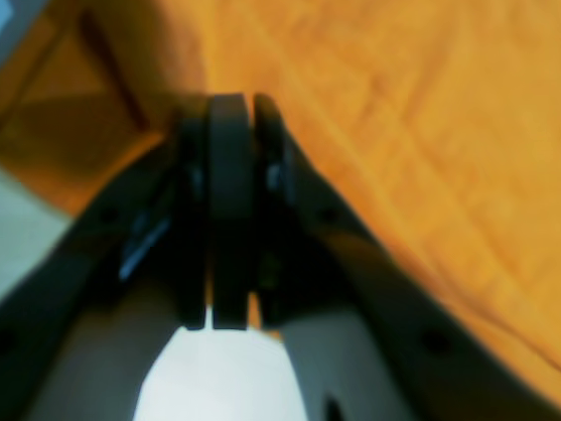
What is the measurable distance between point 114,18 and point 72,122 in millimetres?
27

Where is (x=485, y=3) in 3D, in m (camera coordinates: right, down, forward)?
(0.076, -0.077, 0.205)

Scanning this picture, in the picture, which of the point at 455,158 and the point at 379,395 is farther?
the point at 455,158

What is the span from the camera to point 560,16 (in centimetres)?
23.3

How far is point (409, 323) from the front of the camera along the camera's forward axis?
70mm

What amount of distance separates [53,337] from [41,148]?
7.5 cm

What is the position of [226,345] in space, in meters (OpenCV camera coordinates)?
(-0.017, 0.040, 0.168)

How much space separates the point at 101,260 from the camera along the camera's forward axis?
3.01 inches

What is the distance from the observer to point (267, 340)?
0.578ft

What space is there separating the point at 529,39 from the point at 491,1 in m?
0.03

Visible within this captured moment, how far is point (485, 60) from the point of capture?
0.21 meters

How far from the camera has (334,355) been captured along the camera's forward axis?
83 millimetres

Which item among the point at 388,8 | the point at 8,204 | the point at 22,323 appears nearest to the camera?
the point at 22,323

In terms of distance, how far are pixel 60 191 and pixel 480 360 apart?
0.10 metres

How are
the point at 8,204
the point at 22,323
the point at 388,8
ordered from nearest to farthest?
the point at 22,323
the point at 8,204
the point at 388,8

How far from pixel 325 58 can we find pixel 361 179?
1.64 inches

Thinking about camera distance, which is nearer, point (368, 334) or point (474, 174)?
point (368, 334)

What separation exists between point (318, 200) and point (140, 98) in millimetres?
66

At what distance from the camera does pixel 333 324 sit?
0.08 m

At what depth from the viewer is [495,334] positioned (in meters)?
0.25

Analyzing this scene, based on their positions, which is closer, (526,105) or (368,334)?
(368,334)

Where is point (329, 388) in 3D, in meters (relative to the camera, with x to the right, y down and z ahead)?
(0.007, 0.027, 0.088)

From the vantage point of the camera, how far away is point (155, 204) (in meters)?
0.09
